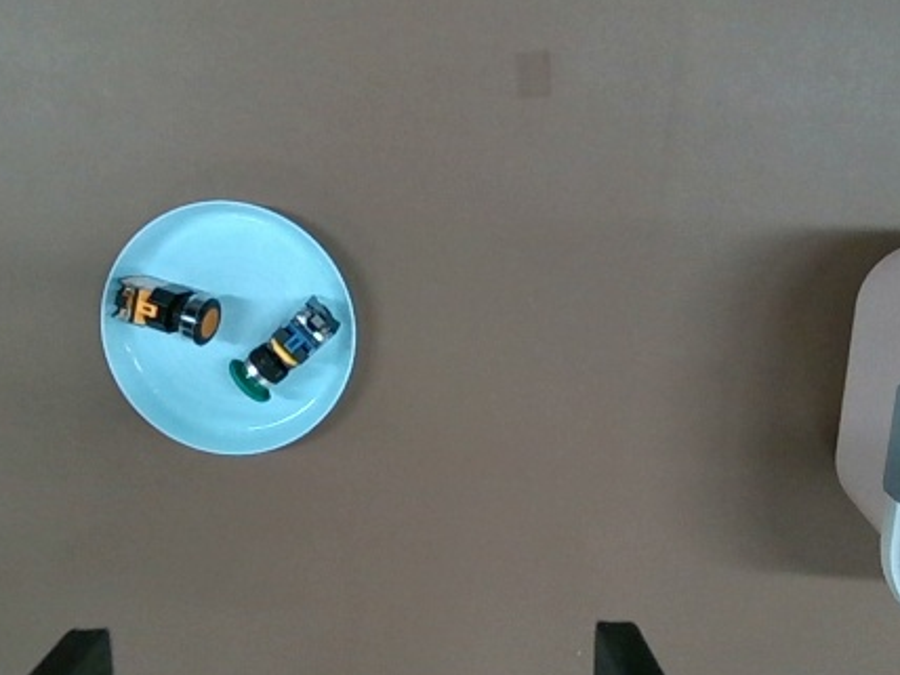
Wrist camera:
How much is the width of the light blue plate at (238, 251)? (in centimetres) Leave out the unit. 19
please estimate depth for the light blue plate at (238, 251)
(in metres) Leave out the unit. 0.59
